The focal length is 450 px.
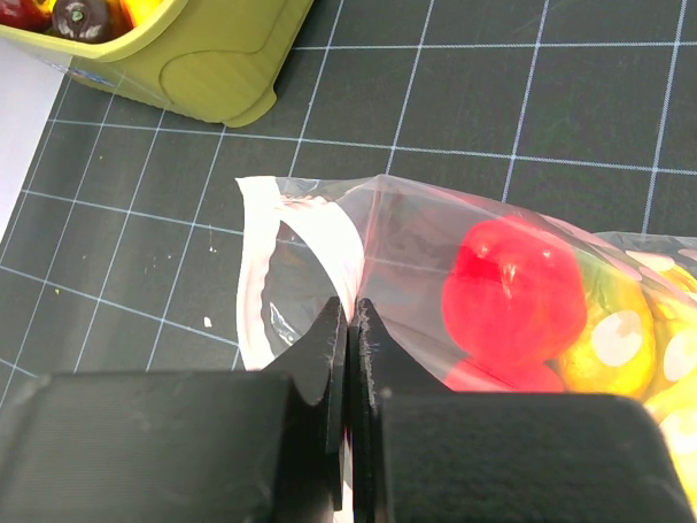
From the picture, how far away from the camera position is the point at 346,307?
12.7 cm

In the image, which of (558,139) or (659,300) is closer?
(659,300)

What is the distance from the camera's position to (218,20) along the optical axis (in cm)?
36.1

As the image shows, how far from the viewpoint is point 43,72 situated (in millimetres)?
654

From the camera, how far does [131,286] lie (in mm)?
508

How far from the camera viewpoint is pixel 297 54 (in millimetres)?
491

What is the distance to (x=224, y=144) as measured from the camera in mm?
502

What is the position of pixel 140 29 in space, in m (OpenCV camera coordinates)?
(-0.152, -0.169, 0.326)

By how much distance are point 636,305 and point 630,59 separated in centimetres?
21.0

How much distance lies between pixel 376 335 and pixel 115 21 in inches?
16.72

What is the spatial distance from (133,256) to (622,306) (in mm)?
484

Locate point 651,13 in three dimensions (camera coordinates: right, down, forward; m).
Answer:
(0.248, -0.203, 0.357)

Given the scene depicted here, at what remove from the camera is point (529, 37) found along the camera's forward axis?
0.393 metres

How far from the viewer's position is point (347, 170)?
43.4cm

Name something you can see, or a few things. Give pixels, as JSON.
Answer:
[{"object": "zipper", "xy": [258, 269]}, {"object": "red fruit", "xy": [513, 290]}]

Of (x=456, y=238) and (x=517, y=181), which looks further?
(x=517, y=181)

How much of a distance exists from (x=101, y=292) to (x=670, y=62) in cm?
60.0

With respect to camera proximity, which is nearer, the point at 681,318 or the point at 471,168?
the point at 681,318
